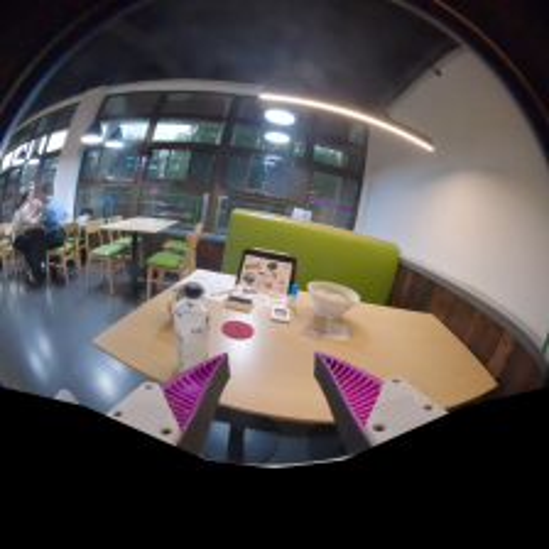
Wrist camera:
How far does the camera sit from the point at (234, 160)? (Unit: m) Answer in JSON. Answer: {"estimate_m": 2.79}
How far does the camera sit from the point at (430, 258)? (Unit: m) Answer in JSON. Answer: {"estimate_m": 1.15}
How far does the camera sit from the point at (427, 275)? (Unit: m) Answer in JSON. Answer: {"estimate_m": 1.09}
